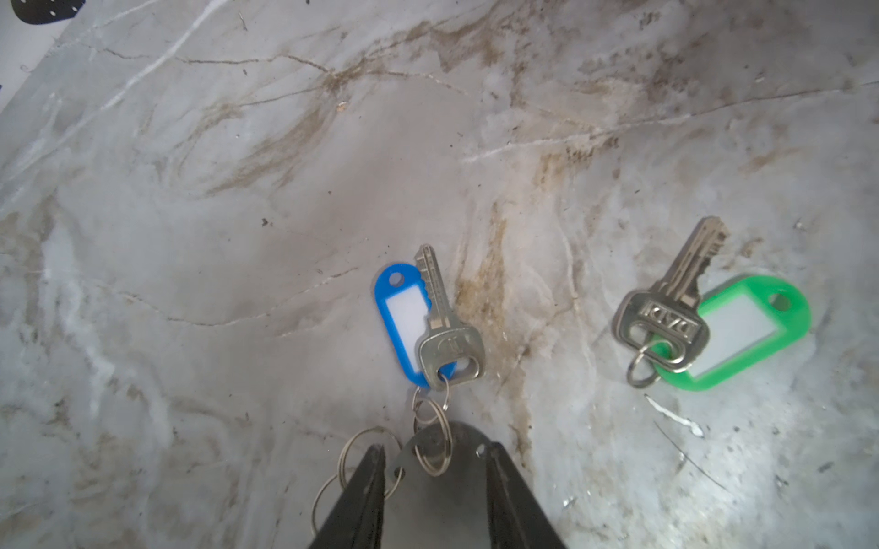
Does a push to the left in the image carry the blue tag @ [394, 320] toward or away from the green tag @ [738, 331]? away from
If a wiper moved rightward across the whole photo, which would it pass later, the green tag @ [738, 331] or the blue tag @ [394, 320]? the green tag
